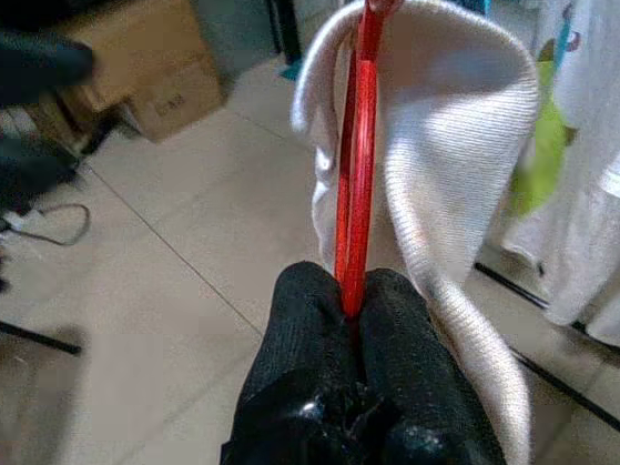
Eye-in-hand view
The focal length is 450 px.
What distance separates point [367, 356] from the camera in metres?
0.069

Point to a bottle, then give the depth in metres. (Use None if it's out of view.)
None

Find a white garment and give the pixel. (Use None if it's out of view.)
[449, 122]

